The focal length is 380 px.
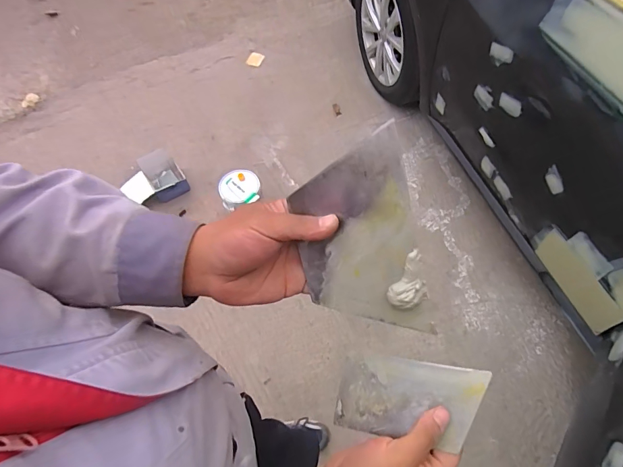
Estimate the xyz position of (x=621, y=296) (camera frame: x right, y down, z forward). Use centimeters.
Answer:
(80.4, 16.3, 89.2)

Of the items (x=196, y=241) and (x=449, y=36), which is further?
(x=449, y=36)

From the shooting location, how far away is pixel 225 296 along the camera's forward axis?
0.342 m

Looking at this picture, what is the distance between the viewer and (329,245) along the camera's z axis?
0.337 m

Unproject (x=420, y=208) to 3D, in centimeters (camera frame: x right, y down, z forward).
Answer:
(48.4, -10.9, 163.8)

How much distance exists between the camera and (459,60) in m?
1.325

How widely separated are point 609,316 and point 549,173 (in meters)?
0.435

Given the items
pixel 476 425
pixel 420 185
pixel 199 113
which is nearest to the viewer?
pixel 476 425

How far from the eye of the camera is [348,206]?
325 mm

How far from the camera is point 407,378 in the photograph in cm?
36.0

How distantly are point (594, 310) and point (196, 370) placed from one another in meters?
1.162

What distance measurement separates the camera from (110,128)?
1.979 metres

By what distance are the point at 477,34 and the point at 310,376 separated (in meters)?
1.287

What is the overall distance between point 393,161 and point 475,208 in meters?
1.440

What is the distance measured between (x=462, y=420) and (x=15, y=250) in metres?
0.390

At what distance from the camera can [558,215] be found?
1038mm

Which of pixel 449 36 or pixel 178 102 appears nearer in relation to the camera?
pixel 449 36

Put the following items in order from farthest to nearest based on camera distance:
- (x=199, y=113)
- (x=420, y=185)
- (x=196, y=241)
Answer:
(x=199, y=113) > (x=420, y=185) > (x=196, y=241)

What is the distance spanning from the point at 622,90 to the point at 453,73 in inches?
28.23

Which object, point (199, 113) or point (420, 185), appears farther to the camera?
point (199, 113)

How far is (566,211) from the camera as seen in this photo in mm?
1016

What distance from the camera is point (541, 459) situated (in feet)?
3.837

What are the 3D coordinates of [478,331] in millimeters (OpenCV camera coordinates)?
(634, 372, 1375)
